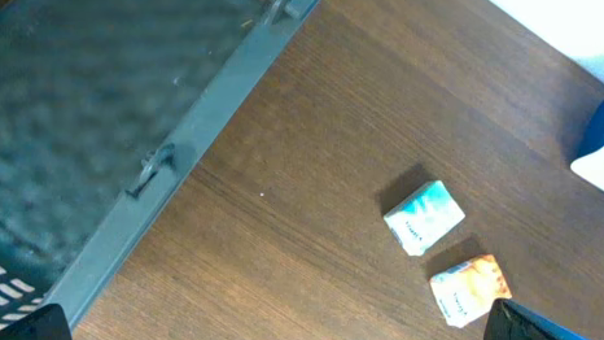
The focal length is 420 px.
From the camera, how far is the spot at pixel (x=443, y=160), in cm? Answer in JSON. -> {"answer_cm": 51.9}
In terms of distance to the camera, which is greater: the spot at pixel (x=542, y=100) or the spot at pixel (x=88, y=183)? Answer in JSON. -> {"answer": "spot at pixel (x=542, y=100)"}
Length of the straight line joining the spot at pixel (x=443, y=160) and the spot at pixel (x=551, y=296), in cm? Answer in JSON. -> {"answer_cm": 20.9}
